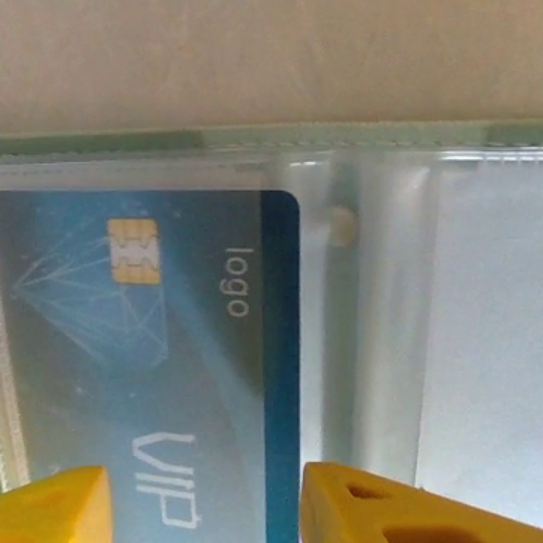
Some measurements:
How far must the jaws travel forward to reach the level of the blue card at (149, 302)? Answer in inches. 0.7 in more.
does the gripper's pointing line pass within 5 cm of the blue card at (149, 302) Yes.
